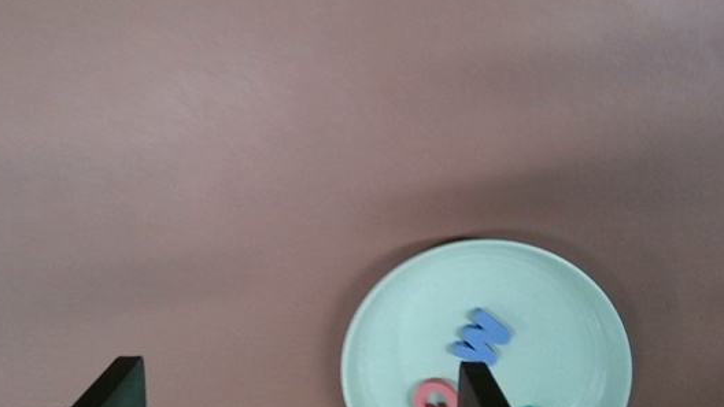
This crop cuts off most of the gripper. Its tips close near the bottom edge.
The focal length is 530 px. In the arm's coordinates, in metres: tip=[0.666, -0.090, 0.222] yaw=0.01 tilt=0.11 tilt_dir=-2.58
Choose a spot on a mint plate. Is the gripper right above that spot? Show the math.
Mint plate: at (579, 310)
Going straight down, the gripper lands at: (351, 226)
Gap right in the image ~ 0.161 m
Gap up in the image ~ -0.061 m
Image right, in the arm's axes = (cos(yaw), sin(yaw)) = (cos(0.01), sin(0.01)) = (1.000, 0.010)
Image up, in the arm's axes = (-sin(yaw), cos(yaw)) = (-0.010, 1.000)
Move = gap right * image right + gap up * image up = 0.161 * (1.000, 0.010) + (-0.061) * (-0.010, 1.000) = (0.162, -0.059) m
New position = tip + move = (0.666, -0.090) + (0.162, -0.059) = (0.828, -0.149) m
Distance to move = sqrt(0.162**2 + (-0.059)**2) = 0.172 m
Lined up (within 0.02 m)? 0.172 >= 0.02, so no
